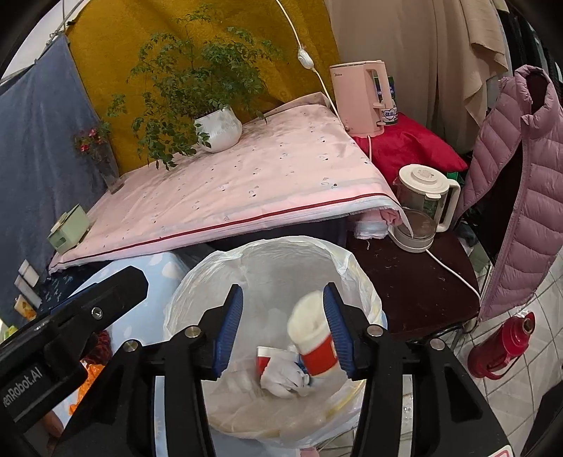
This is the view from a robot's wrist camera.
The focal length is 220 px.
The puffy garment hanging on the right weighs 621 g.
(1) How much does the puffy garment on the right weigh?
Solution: The puffy garment weighs 621 g.
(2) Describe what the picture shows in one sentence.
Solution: A black gripper reaches over a round white container holding a few white and red items, with a cloth-covered surface, a potted plant and a puffy purple-pink garment around it.
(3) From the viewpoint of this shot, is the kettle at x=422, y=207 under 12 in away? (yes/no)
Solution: no
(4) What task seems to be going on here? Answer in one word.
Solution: Sorting
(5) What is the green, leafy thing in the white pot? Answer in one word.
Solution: Plant
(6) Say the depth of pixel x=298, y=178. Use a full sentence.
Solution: Pixel x=298, y=178 lies at roughly 14.6 in from the camera.
